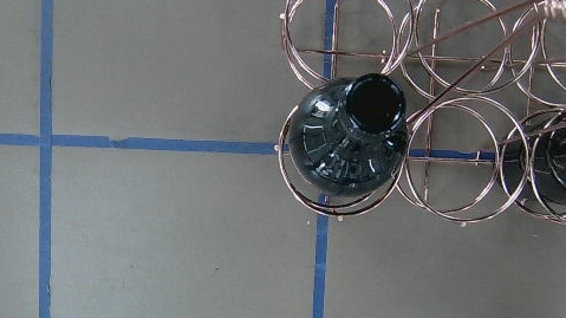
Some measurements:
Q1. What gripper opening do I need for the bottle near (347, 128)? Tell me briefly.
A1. Just about 7.0 cm.

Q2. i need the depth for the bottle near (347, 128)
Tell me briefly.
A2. The camera is 23.5 cm from the bottle near (347, 128).

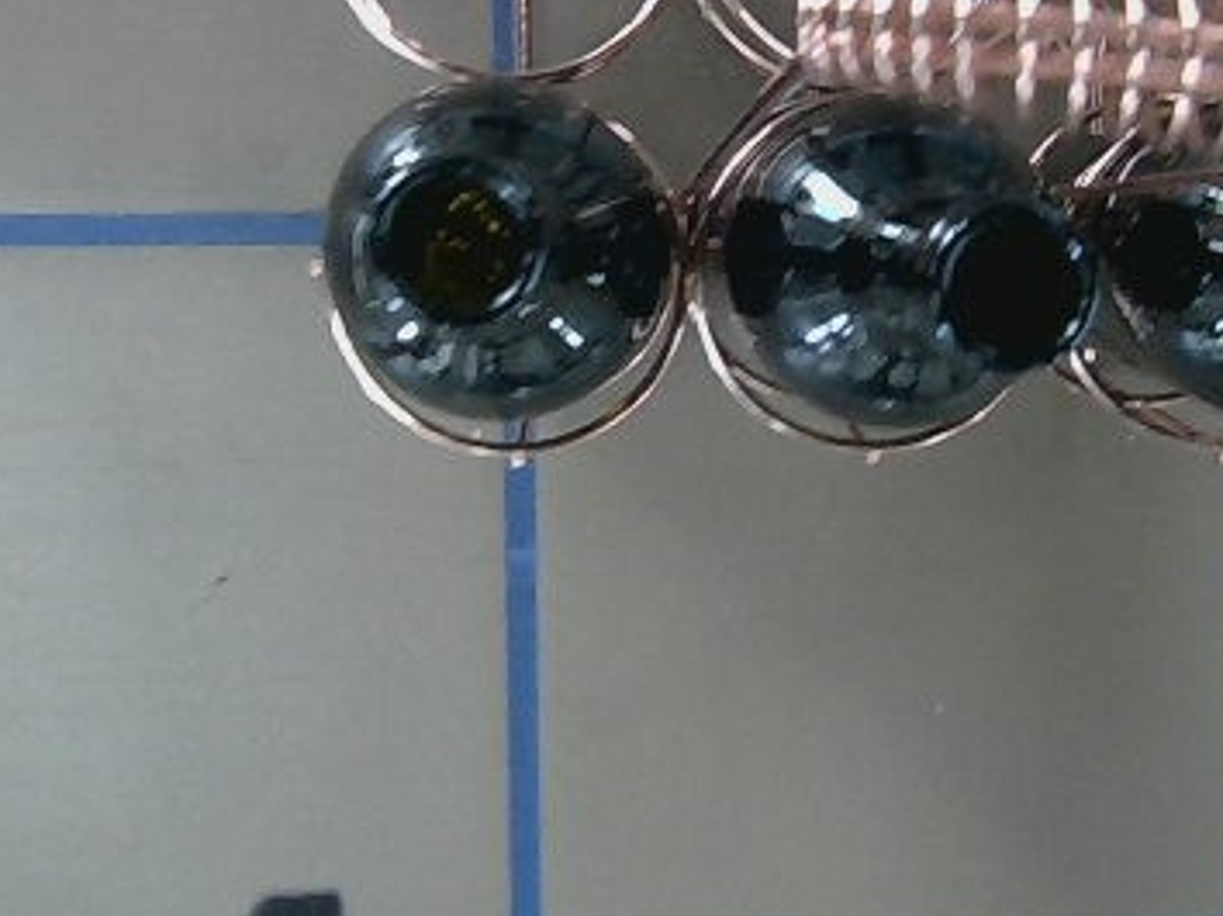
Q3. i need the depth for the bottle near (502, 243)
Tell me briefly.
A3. The camera is 23.4 cm from the bottle near (502, 243).

